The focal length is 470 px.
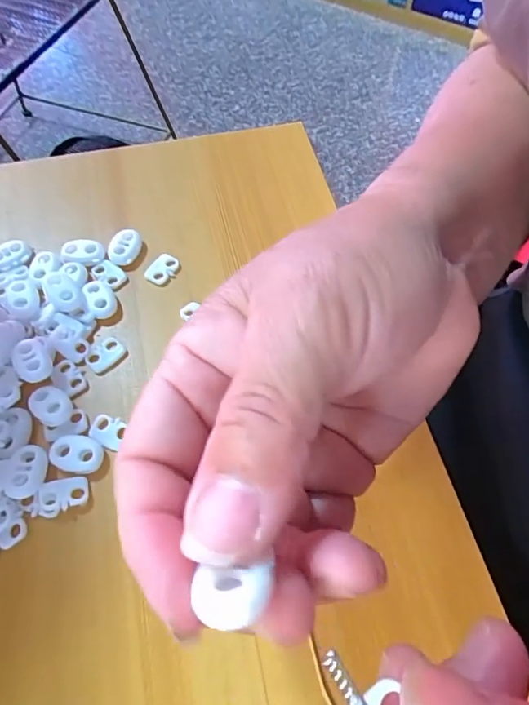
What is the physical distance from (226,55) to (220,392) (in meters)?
1.434

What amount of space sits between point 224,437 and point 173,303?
0.154 meters

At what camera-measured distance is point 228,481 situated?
0.310 ft

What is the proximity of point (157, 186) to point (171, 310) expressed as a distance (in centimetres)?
9.5

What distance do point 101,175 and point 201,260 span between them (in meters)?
0.089

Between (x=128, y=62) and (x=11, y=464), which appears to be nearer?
(x=11, y=464)

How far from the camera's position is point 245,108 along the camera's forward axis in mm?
1205

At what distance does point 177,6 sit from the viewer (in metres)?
1.521

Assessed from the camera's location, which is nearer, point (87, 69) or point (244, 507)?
point (244, 507)

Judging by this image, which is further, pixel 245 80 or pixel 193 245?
pixel 245 80

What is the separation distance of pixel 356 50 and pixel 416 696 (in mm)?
1554

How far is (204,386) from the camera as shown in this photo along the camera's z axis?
12.1cm

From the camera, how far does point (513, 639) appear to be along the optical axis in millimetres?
99

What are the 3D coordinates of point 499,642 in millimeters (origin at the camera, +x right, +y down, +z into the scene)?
(49, 61, 99)

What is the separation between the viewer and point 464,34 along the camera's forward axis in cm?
134.9

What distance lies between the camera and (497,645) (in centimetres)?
9.9

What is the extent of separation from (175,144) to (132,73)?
1.219 metres

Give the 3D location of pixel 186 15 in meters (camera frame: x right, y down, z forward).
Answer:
(-0.243, -1.054, 1.474)

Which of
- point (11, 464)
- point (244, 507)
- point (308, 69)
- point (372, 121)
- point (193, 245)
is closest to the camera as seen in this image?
point (244, 507)

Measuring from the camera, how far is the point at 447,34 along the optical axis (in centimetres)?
134.5

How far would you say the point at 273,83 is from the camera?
126.0 centimetres

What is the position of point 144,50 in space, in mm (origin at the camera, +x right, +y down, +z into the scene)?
(-345, -866, 1353)

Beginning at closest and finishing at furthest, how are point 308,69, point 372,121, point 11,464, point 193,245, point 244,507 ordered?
1. point 244,507
2. point 11,464
3. point 193,245
4. point 372,121
5. point 308,69
